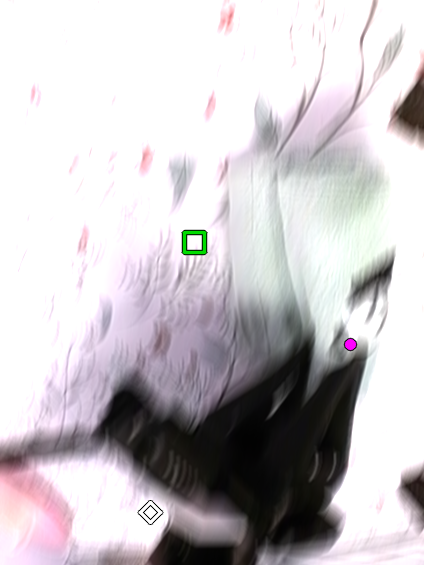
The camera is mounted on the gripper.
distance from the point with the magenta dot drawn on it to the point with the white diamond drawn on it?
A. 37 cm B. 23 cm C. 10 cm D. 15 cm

A

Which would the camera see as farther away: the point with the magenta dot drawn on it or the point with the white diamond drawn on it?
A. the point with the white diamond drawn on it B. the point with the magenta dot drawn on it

A

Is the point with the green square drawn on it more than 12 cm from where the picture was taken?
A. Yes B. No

A

